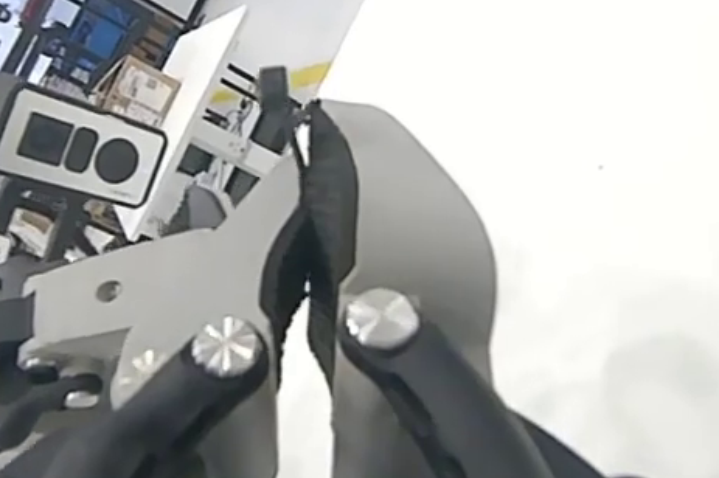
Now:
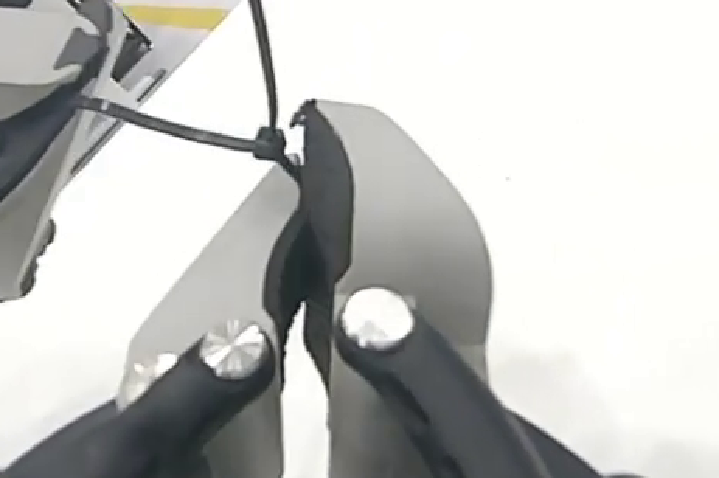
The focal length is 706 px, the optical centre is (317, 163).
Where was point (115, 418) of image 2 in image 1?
on the gripper
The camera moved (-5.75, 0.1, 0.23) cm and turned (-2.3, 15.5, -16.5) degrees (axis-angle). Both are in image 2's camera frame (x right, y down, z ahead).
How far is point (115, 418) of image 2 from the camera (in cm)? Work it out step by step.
Same point in image 1: it moves with the camera, so can't triangulate
Depth ≈ 8.2 cm
